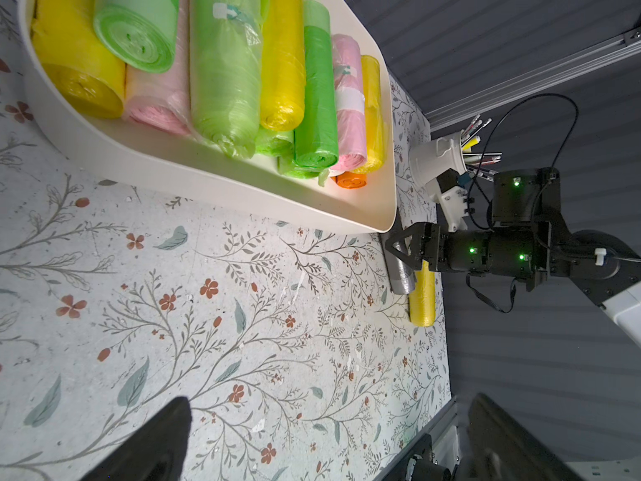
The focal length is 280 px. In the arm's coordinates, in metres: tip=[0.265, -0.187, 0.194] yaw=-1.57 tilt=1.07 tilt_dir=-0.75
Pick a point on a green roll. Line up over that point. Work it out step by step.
Green roll: pixel (134, 25)
Spot straight below the gripper: (136, 362)
Gap right in the picture ~ -0.051 m
Gap up in the picture ~ 0.179 m
Picture right, in the arm's axes = (cos(yaw), sin(yaw)) = (cos(-1.57), sin(-1.57)) = (0.001, -1.000)
Picture up, in the arm's axes = (-sin(yaw), cos(yaw)) = (1.000, 0.001)
Move = gap right * picture right + gap up * picture up = -0.051 * (0.001, -1.000) + 0.179 * (1.000, 0.001) = (0.179, 0.051) m
Goal = tip + move = (0.265, -0.187) + (0.179, 0.051) = (0.444, -0.136) m
Distance to move = sqrt(0.179**2 + 0.051**2) = 0.186 m
Lined up already (within 0.02 m)? 0.186 >= 0.02, so no
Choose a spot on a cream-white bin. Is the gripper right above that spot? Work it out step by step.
Cream-white bin: pixel (131, 153)
Spot straight below the gripper: (136, 362)
Gap right in the picture ~ -0.043 m
Gap up in the picture ~ 0.107 m
Picture right, in the arm's axes = (cos(yaw), sin(yaw)) = (cos(-1.57), sin(-1.57)) = (0.001, -1.000)
Picture up, in the arm's axes = (-sin(yaw), cos(yaw)) = (1.000, 0.001)
Move = gap right * picture right + gap up * picture up = -0.043 * (0.001, -1.000) + 0.107 * (1.000, 0.001) = (0.107, 0.043) m
Goal = tip + move = (0.265, -0.187) + (0.107, 0.043) = (0.372, -0.144) m
Distance to move = sqrt(0.107**2 + 0.043**2) = 0.115 m
Lined up (within 0.02 m)? 0.115 >= 0.02, so no
